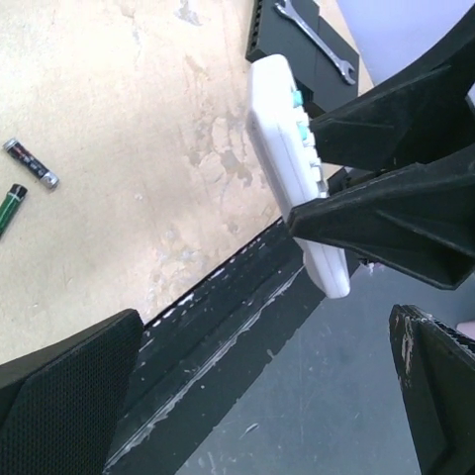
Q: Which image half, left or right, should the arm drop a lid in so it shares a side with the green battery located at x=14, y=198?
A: left
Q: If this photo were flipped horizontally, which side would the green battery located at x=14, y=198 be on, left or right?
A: right
